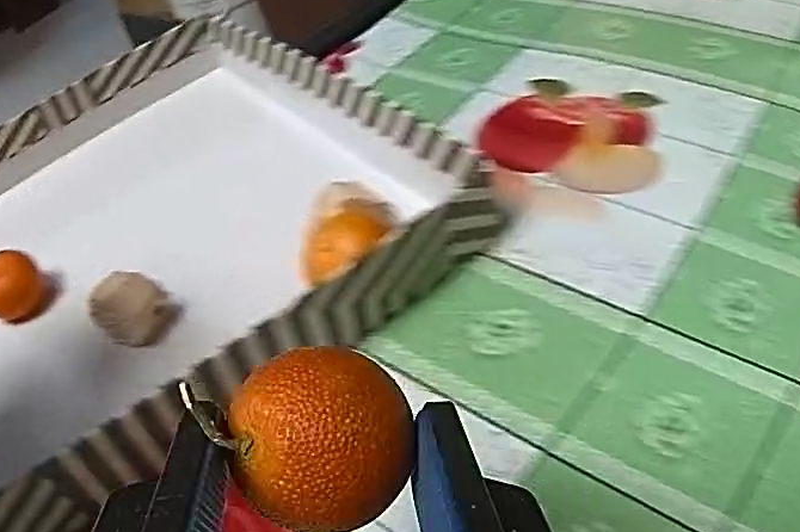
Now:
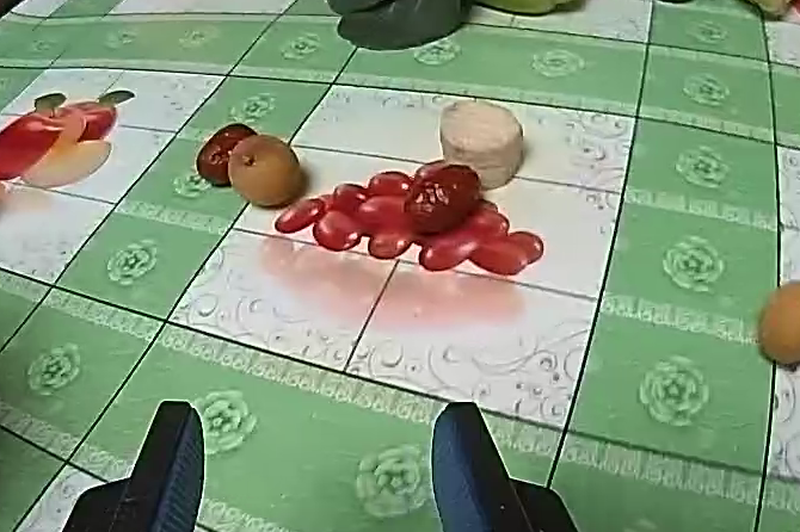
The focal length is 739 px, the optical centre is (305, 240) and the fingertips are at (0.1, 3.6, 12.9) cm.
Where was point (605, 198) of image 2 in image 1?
out of view
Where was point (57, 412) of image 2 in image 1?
[690, 478]
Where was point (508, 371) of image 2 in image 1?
out of view
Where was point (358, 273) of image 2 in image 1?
out of view
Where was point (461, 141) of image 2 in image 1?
out of view
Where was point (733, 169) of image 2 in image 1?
out of view
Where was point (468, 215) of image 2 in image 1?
out of view
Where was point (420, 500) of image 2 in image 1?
out of view
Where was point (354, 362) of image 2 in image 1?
out of view
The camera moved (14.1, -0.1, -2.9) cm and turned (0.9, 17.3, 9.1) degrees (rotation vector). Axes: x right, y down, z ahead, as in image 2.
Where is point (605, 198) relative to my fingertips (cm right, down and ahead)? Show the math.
In image 1: out of view, so can't triangulate
Depth: about 24.4 cm
Right of the camera: about 10.6 cm
Down from the camera: about -1.5 cm
From the fingertips = (right, down, depth) - fingertips = (10.6, -1.5, 24.4) - (0.1, 3.6, 12.9) = (10.5, -5.1, 11.5) cm
Would the fingertips close on that exact spot? no
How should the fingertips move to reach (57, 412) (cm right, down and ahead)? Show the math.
In image 1: (690, 478)
Lens distortion: too large to triangulate
Depth: about 23.1 cm
Right of the camera: about -8.2 cm
Down from the camera: about 5.7 cm
From the fingertips = (right, down, depth) - fingertips = (-8.2, 5.7, 23.1) - (0.1, 3.6, 12.9) = (-8.3, 2.1, 10.2) cm
Would the fingertips close on that exact spot? no
